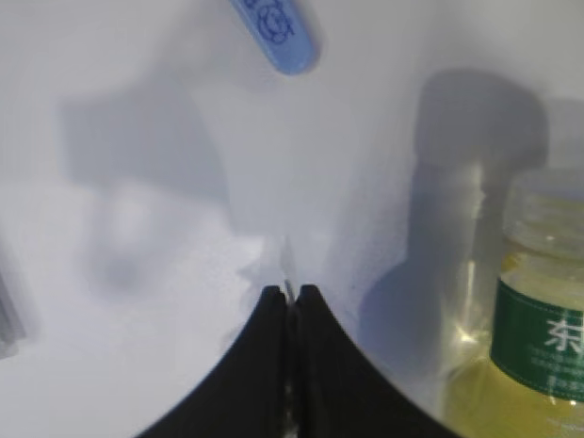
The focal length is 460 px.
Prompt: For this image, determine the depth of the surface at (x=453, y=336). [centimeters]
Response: around 17.8 cm

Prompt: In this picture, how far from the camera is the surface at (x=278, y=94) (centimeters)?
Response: around 14.7 cm

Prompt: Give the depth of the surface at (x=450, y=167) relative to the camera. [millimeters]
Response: around 158 mm

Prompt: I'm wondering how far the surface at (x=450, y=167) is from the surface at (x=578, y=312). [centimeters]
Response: around 5.9 cm

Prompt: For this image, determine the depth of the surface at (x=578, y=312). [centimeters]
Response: around 12.3 cm

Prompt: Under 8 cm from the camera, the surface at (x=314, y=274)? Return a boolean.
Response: false

